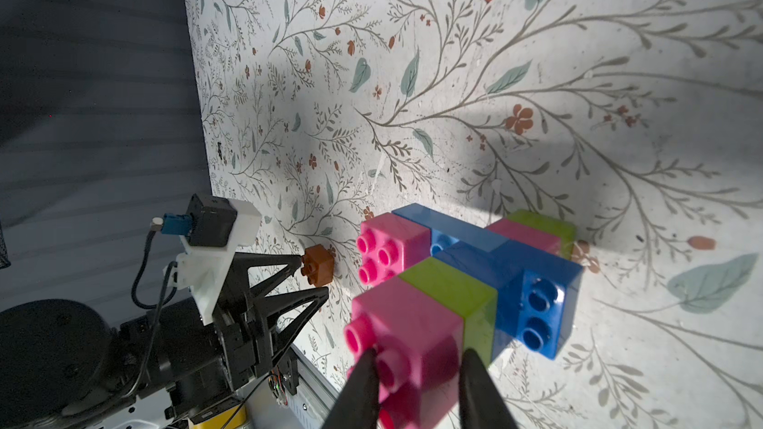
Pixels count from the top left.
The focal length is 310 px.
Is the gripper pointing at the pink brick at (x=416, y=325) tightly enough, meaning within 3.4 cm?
Yes.
